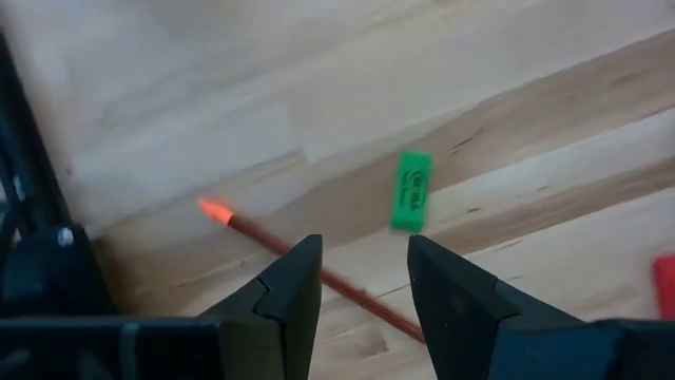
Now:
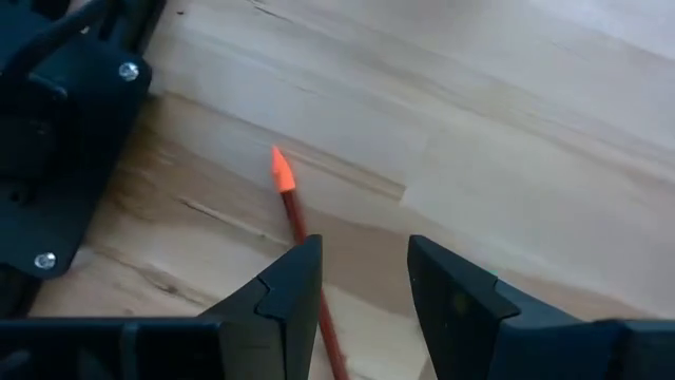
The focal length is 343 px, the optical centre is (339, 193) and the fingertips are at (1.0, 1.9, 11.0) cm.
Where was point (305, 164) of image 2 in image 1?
[229, 193]
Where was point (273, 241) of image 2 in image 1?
[251, 259]
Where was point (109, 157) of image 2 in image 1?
[103, 300]
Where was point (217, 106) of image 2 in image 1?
[144, 207]
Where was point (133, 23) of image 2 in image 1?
[44, 204]
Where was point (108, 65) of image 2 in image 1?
[51, 245]
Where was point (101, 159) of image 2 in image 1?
[99, 305]
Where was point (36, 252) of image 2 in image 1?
out of view
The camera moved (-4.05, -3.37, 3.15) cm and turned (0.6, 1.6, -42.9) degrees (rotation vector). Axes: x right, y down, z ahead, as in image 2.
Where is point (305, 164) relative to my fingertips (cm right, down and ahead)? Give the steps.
Same point in image 1: (229, 193)
Lens distortion: small
Without the rotation = (229, 193) rotated by (-0.6, -1.6, 42.9) degrees = (248, 117)
Shift in x = 248 − 305 = -57 px
Pixels from centre = 248 − 339 = -91 px
Depth = (focal length × move right − pixels from centre × move ahead) / shift = (343 × (-4.05) − (-91) × 3.15) / (-57) = (-1389.15 − (-286.65)) / (-57) = -1102.5 / (-57) = 19.3 cm
Right of the camera = (x − centre x) × depth / focal length = (305 − 339) × 19.3 / 343 = -1.9 cm
Down from the camera = (y − centre y) × depth / focal length = (164 − 193) × 19.3 / 343 = -1.6 cm
Offset = (right, down, depth) − fingertips = (-1.9, -1.6, 19.3) − (1.0, 1.9, 11.0) = (-2.9, -3.5, 8.3) cm
Is that point where the fingertips would close? no
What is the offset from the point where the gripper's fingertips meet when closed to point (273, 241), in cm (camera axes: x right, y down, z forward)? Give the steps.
Same point in image 1: (251, 259)
Lens distortion: small
Without the rotation = (251, 259) rotated by (-0.6, -1.6, 42.9) degrees = (218, 181)
Shift in y = 181 − 241 = -60 px
Pixels from centre = 181 − 193 = -12 px
Depth = (focal length × move down − pixels from centre × move ahead) / shift = (343 × (-3.37) − (-12) × 3.15) / (-60) = (-1155.91 − (-37.8)) / (-60) = -1118.11 / (-60) = 18.6 cm
Right of the camera = (x − centre x) × depth / focal length = (273 − 339) × 18.6 / 343 = -3.6 cm
Down from the camera = (y − centre y) × depth / focal length = (241 − 193) × 18.6 / 343 = 2.6 cm
Offset = (right, down, depth) − fingertips = (-3.6, 2.6, 18.6) − (1.0, 1.9, 11.0) = (-4.6, 0.7, 7.6) cm
Is that point where the fingertips would close? no
